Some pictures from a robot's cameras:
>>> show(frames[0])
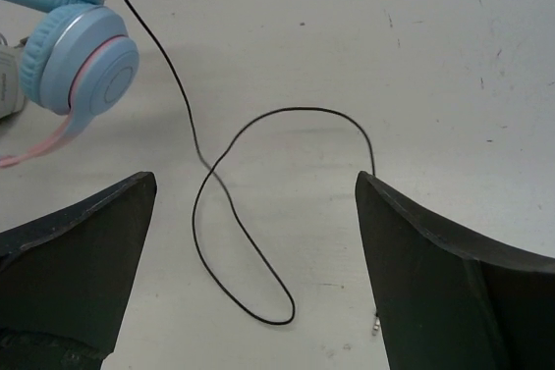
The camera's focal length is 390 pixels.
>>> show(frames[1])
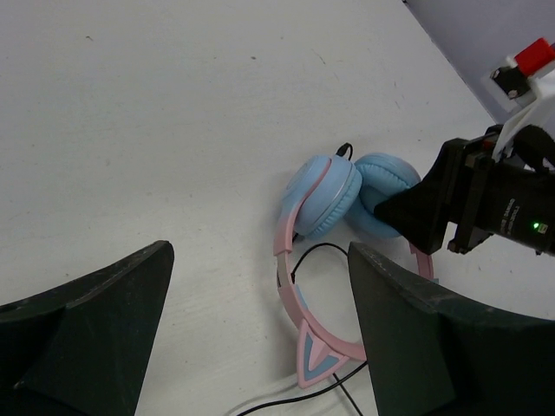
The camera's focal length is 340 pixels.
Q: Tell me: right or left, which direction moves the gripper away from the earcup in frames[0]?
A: right
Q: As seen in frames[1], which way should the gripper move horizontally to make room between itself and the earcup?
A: left
